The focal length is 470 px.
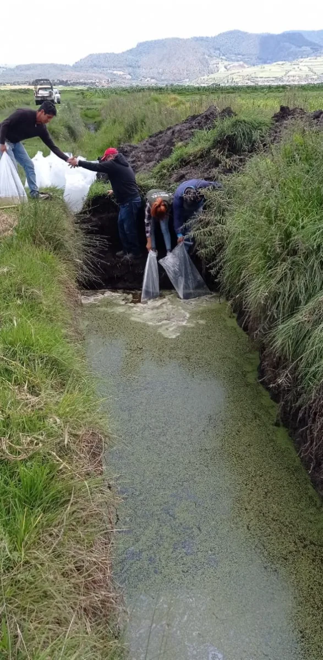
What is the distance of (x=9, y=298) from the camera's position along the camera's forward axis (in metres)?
3.05

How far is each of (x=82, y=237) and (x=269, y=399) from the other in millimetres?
2584

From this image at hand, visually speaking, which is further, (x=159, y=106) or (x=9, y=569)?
(x=159, y=106)

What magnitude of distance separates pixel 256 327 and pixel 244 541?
5.33ft

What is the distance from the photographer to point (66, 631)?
4.75 ft

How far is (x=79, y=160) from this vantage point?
15.6ft

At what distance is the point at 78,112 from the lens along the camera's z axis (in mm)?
16125

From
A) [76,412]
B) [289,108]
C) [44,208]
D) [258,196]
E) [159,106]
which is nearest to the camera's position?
[76,412]

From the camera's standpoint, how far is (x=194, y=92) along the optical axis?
22859 millimetres

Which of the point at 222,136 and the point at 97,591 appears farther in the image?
the point at 222,136

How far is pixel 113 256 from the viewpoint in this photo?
17.4ft

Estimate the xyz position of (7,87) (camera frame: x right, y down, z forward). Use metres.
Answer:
(-14.30, -22.63, 43.81)

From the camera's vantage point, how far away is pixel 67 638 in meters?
1.40

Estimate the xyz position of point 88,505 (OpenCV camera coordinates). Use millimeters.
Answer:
(-281, 680, 1819)

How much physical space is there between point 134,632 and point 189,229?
11.8 feet

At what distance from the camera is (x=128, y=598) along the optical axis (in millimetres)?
1923

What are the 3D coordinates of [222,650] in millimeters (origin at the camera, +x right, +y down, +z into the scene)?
(227, 1200, 1761)

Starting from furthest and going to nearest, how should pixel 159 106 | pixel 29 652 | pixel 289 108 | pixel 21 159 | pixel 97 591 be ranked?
1. pixel 159 106
2. pixel 289 108
3. pixel 21 159
4. pixel 97 591
5. pixel 29 652

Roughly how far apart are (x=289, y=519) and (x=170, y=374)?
142 cm

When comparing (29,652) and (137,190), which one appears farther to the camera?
(137,190)

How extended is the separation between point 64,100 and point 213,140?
903 inches

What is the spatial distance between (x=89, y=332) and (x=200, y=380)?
122 cm

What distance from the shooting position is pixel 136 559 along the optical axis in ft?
6.86
